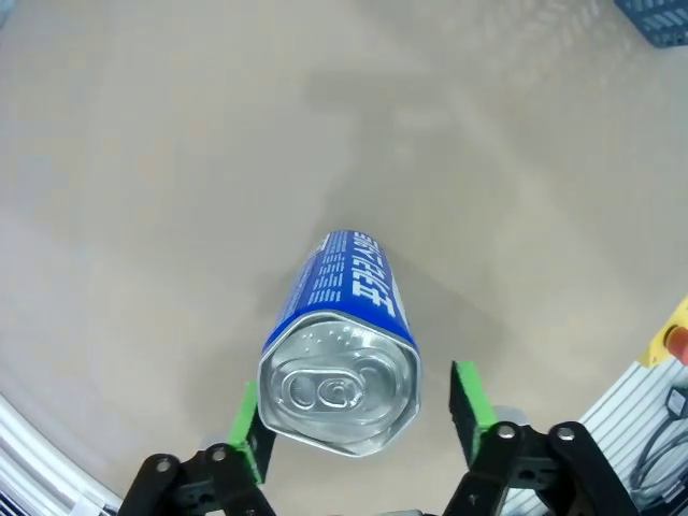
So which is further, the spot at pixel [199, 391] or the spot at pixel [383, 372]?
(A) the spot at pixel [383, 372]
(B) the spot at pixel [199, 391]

(B) the spot at pixel [199, 391]

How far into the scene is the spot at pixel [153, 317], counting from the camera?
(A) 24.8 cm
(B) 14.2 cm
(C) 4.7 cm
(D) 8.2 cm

(A) 24.8 cm

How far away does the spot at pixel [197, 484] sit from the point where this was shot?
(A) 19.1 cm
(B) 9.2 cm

(B) 9.2 cm

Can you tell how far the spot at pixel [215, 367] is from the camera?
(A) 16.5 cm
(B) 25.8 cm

(B) 25.8 cm

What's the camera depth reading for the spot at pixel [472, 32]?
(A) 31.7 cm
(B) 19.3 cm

(B) 19.3 cm

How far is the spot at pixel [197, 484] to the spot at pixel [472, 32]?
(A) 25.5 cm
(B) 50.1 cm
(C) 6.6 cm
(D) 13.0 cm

(A) 25.5 cm

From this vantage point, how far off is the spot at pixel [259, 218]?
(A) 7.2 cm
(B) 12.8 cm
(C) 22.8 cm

(C) 22.8 cm

